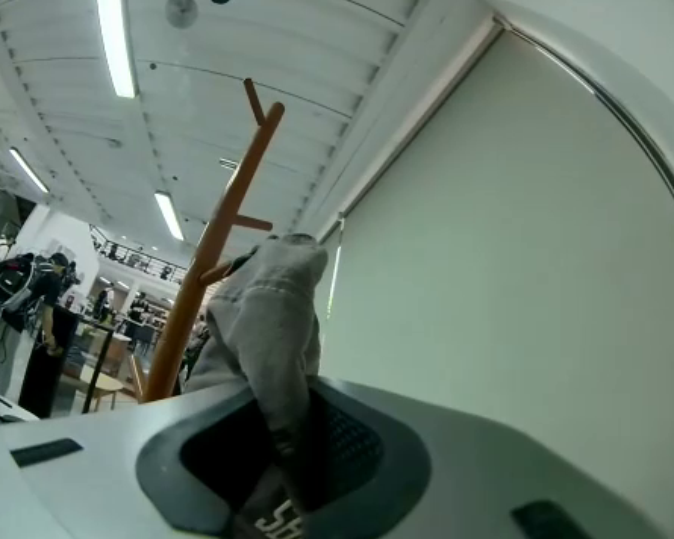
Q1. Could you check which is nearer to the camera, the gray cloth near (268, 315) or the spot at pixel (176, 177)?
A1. The nearer one is the gray cloth near (268, 315).

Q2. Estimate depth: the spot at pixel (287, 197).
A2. Roughly 246 centimeters.

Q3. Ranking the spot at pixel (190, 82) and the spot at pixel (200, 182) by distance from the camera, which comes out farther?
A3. The farther one is the spot at pixel (200, 182).

